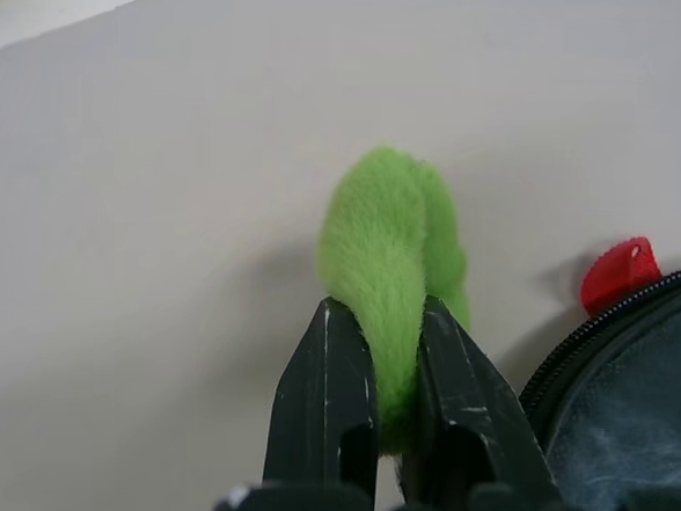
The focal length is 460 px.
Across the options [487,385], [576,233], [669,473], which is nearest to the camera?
[487,385]

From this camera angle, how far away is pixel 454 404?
0.206 ft

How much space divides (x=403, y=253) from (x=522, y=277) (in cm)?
8.5

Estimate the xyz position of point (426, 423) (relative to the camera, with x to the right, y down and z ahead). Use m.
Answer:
(0.012, 0.024, 0.064)

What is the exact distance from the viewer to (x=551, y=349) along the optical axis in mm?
135

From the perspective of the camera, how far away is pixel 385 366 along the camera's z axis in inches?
2.74

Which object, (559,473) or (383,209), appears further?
(559,473)

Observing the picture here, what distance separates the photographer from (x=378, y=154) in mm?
90

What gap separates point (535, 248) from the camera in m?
0.155

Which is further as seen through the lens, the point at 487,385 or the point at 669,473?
the point at 669,473

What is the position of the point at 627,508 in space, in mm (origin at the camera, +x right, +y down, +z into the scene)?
(33, 29, 51)

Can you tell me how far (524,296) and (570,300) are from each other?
0.014 m

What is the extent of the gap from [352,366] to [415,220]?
0.030 m

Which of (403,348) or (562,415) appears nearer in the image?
(403,348)

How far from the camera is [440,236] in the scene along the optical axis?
0.321 feet

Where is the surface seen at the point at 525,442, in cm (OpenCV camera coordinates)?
(2.5, 2.5, 6.1)

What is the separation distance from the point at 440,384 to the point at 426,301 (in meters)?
0.020

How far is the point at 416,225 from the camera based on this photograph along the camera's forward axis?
3.29 inches

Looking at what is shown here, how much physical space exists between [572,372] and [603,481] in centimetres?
2.8

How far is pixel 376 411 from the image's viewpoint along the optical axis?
63mm

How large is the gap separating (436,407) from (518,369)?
3.23 inches

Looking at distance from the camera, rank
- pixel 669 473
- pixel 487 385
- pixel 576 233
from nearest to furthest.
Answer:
pixel 487 385 < pixel 669 473 < pixel 576 233

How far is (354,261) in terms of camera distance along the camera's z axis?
79 mm
